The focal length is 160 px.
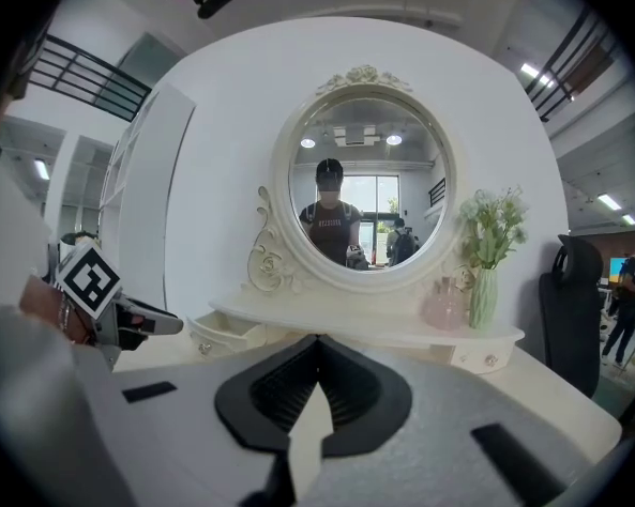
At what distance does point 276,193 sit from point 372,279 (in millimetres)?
341

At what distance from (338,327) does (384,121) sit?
0.588 m

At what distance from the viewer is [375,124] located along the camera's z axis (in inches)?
15.95

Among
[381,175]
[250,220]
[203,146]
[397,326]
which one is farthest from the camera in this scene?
[203,146]

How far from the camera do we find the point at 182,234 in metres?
0.618

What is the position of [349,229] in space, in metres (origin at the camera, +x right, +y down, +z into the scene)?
(0.087, -0.066, 0.428)

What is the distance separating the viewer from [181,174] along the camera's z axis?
0.634m

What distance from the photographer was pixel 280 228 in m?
0.426

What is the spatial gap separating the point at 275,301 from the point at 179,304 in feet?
1.999

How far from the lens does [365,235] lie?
0.421 metres

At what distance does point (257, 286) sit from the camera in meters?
0.450

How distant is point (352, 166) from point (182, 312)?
96.0cm

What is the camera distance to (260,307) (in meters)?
0.383

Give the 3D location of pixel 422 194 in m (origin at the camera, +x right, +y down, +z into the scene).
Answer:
(0.286, -0.163, 0.380)

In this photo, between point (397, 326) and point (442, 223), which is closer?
point (397, 326)

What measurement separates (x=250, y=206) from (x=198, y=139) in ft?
1.871

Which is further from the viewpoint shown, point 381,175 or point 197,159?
point 197,159

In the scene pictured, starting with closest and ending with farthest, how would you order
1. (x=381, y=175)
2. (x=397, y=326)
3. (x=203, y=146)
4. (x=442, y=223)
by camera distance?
(x=397, y=326) < (x=442, y=223) < (x=381, y=175) < (x=203, y=146)

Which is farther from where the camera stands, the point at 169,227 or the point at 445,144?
the point at 169,227

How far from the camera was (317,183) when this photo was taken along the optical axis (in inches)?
17.58

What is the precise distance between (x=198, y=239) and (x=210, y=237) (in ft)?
0.260

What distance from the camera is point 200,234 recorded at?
1.907 ft

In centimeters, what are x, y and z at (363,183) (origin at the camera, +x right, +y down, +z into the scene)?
(12.8, -19.6, 42.1)
